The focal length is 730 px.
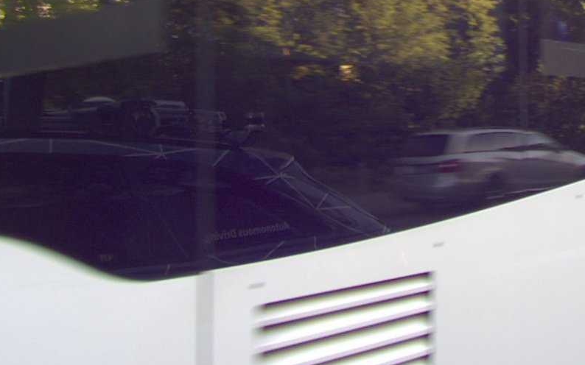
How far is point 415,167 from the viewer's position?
40.1ft

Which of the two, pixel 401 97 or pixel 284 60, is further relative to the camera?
pixel 401 97

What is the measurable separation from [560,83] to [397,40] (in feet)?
2.09

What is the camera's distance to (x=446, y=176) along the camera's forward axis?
466 inches

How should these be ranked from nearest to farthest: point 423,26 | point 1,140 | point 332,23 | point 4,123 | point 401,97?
point 1,140
point 4,123
point 332,23
point 401,97
point 423,26

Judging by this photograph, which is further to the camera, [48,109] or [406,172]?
[406,172]

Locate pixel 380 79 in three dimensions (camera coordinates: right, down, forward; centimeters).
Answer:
(21, -23, 168)

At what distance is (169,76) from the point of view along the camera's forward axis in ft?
4.53

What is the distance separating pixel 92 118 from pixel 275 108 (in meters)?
0.41

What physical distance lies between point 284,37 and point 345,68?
7.2 inches

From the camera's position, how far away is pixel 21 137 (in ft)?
3.90

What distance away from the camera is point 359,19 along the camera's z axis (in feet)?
5.37

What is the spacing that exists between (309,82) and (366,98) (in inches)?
6.2

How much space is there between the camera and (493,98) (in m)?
1.93

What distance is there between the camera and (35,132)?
1.20m

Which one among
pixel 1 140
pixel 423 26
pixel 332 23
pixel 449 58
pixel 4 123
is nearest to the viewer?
pixel 1 140

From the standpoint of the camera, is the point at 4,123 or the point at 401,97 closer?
the point at 4,123

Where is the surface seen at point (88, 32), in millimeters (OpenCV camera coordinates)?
(-2956, -2118, 10744)

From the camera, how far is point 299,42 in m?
1.54

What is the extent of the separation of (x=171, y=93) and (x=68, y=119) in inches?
7.6

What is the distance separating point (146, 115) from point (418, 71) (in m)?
0.72

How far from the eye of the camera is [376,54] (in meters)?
1.68

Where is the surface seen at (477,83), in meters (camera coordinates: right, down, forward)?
(0.49, -0.25, 1.87)
